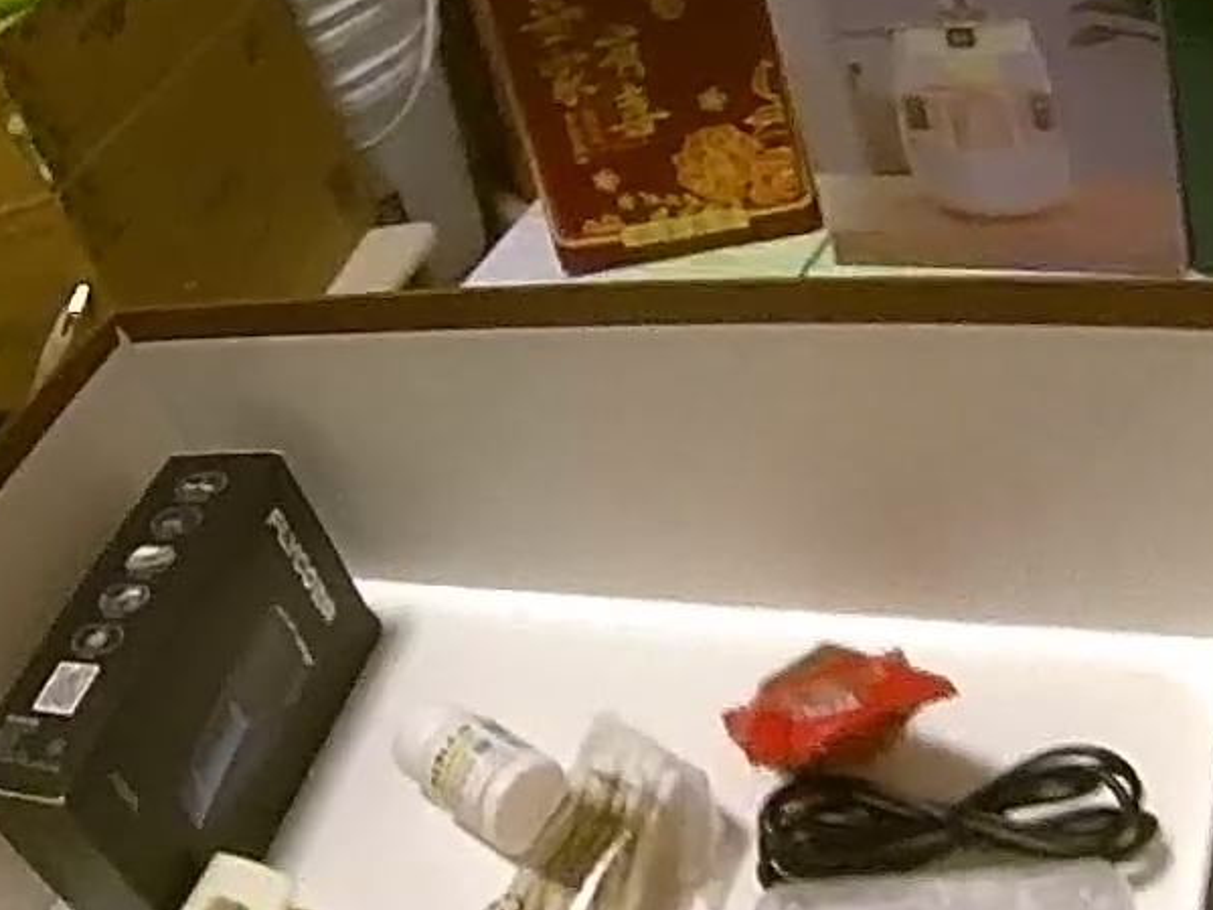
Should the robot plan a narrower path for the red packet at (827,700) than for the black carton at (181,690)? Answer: yes
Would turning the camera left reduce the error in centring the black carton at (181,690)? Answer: yes
